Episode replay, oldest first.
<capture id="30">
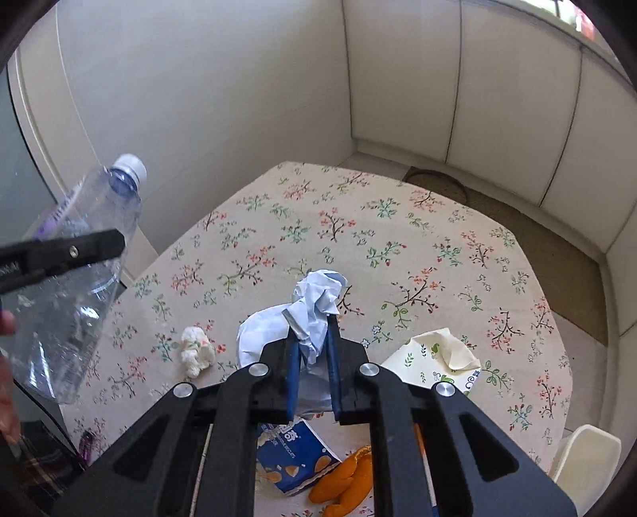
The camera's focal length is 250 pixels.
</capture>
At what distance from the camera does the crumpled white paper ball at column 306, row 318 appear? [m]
0.105 m
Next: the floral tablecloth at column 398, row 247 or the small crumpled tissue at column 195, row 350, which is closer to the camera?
the small crumpled tissue
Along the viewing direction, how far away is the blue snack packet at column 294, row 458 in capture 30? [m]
0.152 m
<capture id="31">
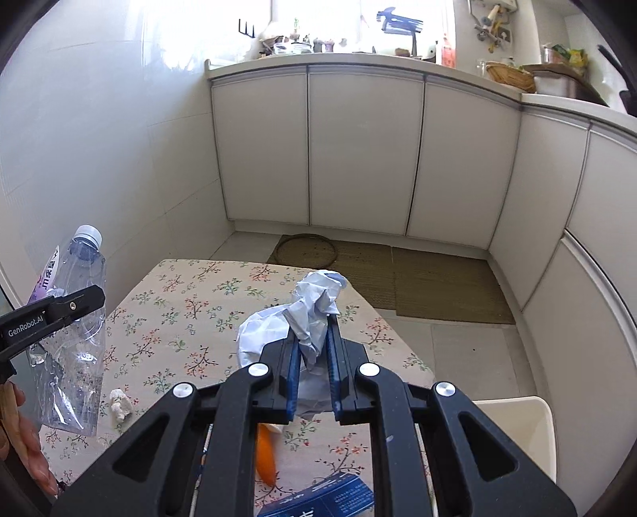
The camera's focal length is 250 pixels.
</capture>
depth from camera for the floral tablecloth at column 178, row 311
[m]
0.401 m
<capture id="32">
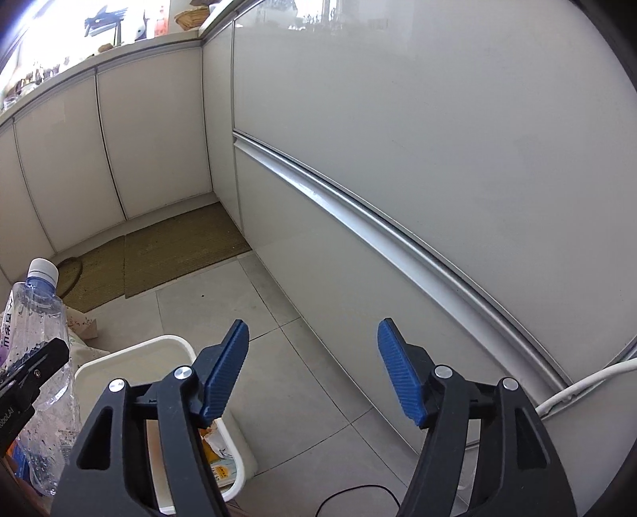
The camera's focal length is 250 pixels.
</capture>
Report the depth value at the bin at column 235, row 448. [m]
0.186 m
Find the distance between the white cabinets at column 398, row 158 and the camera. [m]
0.189 m
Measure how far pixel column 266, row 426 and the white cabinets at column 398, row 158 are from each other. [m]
0.512 m
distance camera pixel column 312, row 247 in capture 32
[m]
0.378 m
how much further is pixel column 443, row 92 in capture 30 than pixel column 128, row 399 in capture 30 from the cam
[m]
0.363 m
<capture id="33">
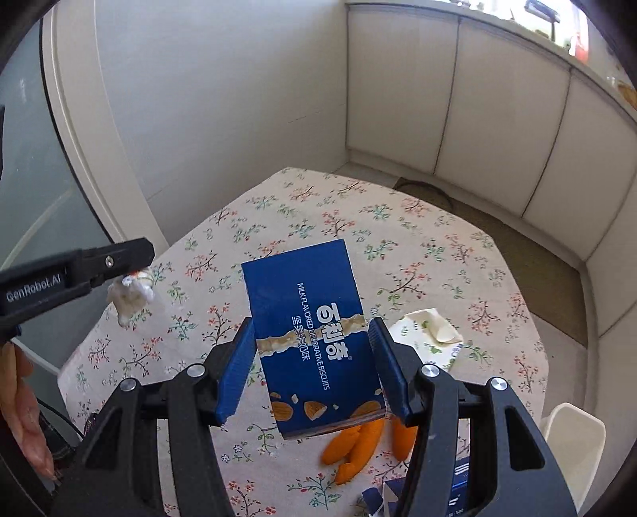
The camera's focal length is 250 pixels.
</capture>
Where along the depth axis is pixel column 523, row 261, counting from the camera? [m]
0.648 m
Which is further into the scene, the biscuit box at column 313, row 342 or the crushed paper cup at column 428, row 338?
the crushed paper cup
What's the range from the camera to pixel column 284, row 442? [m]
0.192 m
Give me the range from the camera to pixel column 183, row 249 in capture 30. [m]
0.335 m
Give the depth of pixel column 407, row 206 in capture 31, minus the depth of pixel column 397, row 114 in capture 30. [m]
0.152 m
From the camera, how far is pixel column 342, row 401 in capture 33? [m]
0.101 m
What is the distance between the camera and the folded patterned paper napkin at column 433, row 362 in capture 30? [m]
0.184 m
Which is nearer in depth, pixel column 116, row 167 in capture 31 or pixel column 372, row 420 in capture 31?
pixel column 372, row 420 in capture 31
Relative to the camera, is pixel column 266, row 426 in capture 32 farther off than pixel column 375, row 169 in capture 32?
yes
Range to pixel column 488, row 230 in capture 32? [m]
0.141 m
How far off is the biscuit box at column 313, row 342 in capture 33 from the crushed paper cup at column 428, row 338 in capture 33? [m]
0.178 m
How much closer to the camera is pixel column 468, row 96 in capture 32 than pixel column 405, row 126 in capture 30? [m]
0.638 m
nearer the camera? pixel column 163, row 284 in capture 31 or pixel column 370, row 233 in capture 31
pixel column 163, row 284 in capture 31
